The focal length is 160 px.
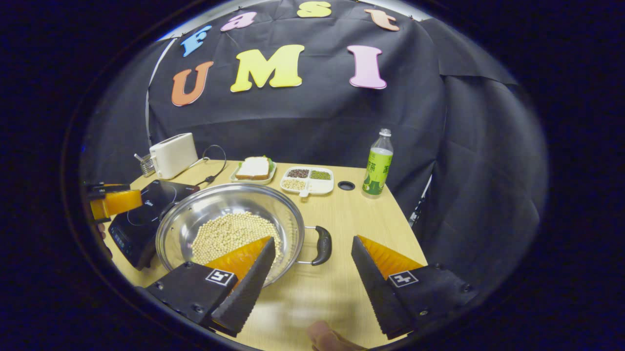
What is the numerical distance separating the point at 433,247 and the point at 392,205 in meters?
0.533

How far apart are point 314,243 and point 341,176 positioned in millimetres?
313

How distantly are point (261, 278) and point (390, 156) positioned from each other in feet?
1.248

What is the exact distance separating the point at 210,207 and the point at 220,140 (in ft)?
1.889

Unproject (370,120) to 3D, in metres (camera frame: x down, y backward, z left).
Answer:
(-0.295, -0.624, -0.252)

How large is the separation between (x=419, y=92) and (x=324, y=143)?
1.862 feet

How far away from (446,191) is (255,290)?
80.9 centimetres

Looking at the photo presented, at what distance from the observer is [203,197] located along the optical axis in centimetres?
28.4

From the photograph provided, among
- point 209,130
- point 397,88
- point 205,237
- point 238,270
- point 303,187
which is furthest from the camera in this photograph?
point 209,130

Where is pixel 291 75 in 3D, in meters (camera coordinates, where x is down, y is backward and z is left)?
(-0.525, -0.555, 0.098)

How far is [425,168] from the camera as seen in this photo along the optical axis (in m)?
0.677

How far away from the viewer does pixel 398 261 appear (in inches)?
3.40

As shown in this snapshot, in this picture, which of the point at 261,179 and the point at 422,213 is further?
the point at 422,213

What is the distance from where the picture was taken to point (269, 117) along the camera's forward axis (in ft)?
2.118

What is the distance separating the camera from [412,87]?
50.4 cm

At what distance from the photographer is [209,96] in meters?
0.581

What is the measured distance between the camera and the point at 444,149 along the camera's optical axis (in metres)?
0.557

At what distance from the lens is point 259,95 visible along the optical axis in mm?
602

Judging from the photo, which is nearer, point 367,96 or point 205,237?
point 205,237

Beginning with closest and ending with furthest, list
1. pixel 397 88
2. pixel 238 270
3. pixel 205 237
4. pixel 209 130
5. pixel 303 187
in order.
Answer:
1. pixel 238 270
2. pixel 205 237
3. pixel 303 187
4. pixel 397 88
5. pixel 209 130

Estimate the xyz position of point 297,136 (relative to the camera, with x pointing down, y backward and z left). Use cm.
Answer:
(-21.8, -68.5, 7.5)

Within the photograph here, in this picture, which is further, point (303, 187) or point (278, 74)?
point (278, 74)

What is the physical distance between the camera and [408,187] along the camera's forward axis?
752 mm
